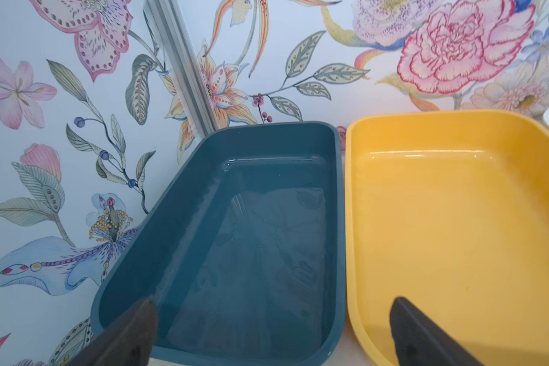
Counting pixel columns from the left edge, does the yellow tray at <476, 233> come before the middle column? no
To drop the yellow tray at <476, 233> out of the shot soonest, which way should the camera pan, left or right? left
